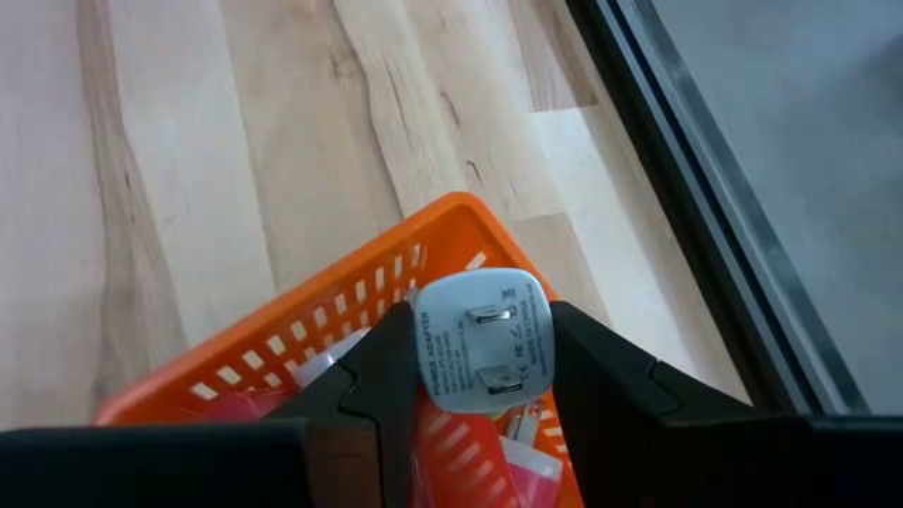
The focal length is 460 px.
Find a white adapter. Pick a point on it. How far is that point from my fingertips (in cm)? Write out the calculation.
Where the fingertips would meet: at (496, 331), depth ≈ 10.9 cm
White adapter: at (480, 343), depth ≈ 9.6 cm
Forward = object depth − fingertip depth = 9.6 − 10.9 = -1.3 cm
Right of the fingertips ≈ -0.5 cm
Down from the fingertips ≈ 0.0 cm
Straight-line distance = √(forward² + right² + down²) = √((-1.3)² + (-0.5)² + 0.0²) = 1.4 cm
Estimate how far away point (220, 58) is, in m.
0.20
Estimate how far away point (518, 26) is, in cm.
25.3
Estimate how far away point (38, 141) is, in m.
0.17
